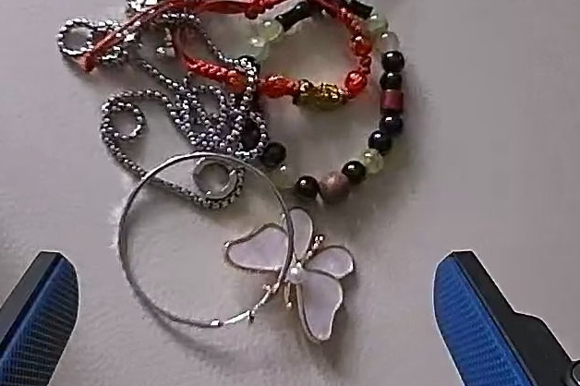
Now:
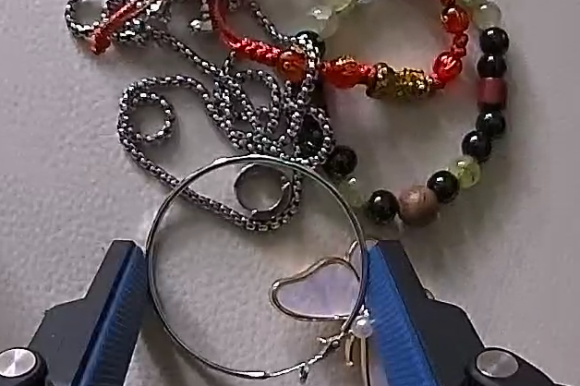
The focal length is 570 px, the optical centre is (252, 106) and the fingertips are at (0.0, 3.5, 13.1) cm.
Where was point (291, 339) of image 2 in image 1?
[241, 292]
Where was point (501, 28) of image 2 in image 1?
[398, 51]
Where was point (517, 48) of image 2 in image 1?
[414, 64]
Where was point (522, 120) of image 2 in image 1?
[420, 119]
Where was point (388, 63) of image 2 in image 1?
[309, 79]
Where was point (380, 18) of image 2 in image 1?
[304, 43]
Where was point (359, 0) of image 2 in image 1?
[287, 31]
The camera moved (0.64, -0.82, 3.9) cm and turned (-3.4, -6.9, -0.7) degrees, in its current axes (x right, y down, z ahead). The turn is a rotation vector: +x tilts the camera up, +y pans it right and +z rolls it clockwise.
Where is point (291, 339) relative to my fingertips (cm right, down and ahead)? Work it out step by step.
In image 1: (241, 292)
Lens distortion: significant, but it mostly cancels in the depth
Without the rotation = (241, 292) rotated by (3.4, 6.9, 0.7) degrees = (307, 256)
Parallax in y = 256 - 339 = -83 px
Pixels from centre = 256 - 106 = 150 px
Depth = (focal length × move down - pixels from centre × move ahead) / parallax = (570 × (-0.82) - 150 × 3.9) / (-83) = (-467.4 - 585) / (-83) = -1052.4 / (-83) = 12.7 cm
Right of the camera ≈ 0.9 cm
Down from the camera ≈ 5.5 cm
From the fingertips = (right, down, depth) - fingertips = (0.9, 5.5, 12.7) - (0.0, 3.5, 13.1) = (0.9, 2.0, -0.4) cm
Between the fingers? no
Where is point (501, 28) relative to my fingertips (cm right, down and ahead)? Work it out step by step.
In image 1: (398, 51)
Lens distortion: too large to triangulate
Depth by eye ≈ 13.6 cm
Right of the camera ≈ 6.4 cm
Down from the camera ≈ -2.0 cm
From the fingertips = (right, down, depth) - fingertips = (6.4, -2.0, 13.6) - (0.0, 3.5, 13.1) = (6.4, -5.5, 0.5) cm
Between the fingers? no
